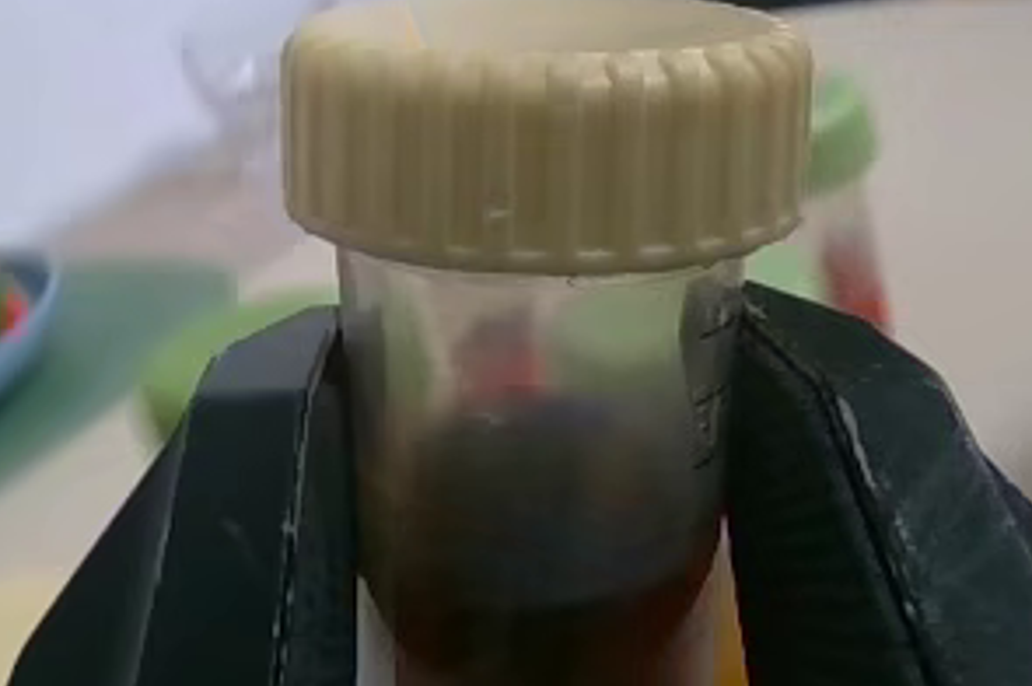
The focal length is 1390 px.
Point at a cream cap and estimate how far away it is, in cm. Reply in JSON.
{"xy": [547, 131], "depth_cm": 7.3}
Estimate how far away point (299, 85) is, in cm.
8.2
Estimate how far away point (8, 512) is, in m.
0.445
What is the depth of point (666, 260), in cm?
7.6
